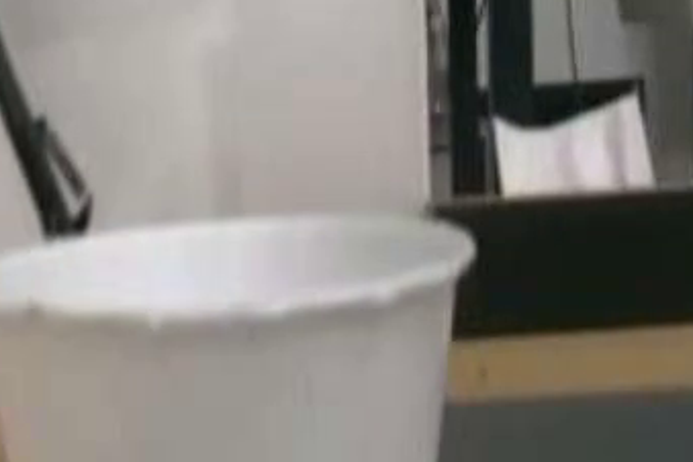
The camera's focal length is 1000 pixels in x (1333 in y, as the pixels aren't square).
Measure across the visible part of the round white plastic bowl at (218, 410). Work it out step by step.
Real size ≈ 18.6 cm
Opposite edges: (2, 428), (444, 392)
Size in pixels = √((444 - 2)² + (428 - 392)²) = 443 px
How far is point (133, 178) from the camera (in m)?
0.861
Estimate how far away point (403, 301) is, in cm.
38.3
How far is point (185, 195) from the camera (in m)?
0.858
